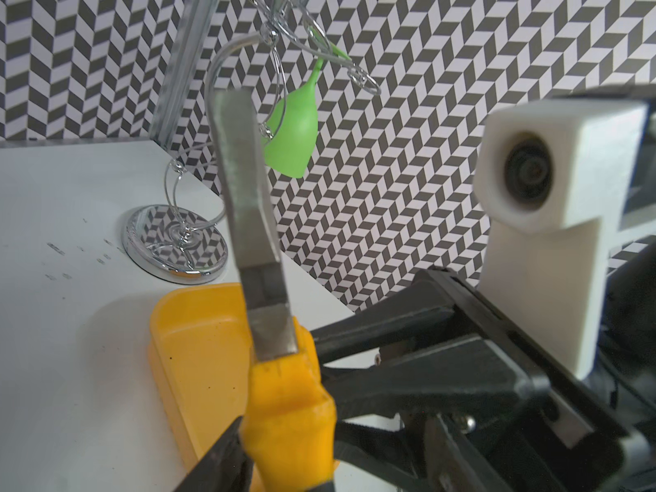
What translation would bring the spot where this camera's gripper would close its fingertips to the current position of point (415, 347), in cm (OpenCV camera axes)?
(3.9, -1.4, 3.1)

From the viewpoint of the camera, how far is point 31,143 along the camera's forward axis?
0.418 meters

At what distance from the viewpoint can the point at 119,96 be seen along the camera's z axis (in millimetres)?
499

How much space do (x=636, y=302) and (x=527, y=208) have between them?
0.291 ft

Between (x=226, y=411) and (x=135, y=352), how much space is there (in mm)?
121

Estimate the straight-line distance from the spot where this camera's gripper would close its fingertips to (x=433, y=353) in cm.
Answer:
4.2

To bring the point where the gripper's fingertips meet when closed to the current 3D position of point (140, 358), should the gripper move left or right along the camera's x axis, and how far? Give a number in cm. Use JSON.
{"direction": "left", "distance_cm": 21.1}

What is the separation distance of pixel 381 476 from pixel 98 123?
642mm

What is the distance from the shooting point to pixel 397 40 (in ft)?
1.541

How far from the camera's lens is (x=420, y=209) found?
0.561 m

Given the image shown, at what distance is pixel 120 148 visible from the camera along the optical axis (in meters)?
0.531

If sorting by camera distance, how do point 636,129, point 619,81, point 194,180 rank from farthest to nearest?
point 194,180 > point 619,81 > point 636,129

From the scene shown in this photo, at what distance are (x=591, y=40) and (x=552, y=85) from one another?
60 millimetres

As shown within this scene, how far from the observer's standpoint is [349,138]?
54.5 cm

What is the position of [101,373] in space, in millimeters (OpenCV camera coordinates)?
(-231, 122, 272)

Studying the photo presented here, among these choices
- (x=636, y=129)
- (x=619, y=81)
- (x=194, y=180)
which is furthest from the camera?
(x=194, y=180)

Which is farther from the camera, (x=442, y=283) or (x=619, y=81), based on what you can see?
(x=619, y=81)

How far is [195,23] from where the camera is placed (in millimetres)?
523

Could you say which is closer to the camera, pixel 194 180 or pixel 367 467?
pixel 367 467

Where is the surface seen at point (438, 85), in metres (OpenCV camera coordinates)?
(0.185, -0.250, 0.479)

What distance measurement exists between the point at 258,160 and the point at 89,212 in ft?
1.529

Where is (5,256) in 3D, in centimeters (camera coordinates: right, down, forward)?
(-34.7, 1.1, 29.7)

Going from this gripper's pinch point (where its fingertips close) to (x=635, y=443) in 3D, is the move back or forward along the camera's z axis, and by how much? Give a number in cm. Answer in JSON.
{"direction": "back", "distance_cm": 2.1}

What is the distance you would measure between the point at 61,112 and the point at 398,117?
1.766ft

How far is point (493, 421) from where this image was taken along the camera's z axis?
83mm

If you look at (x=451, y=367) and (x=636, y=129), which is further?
(x=451, y=367)

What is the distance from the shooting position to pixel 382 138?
530 millimetres
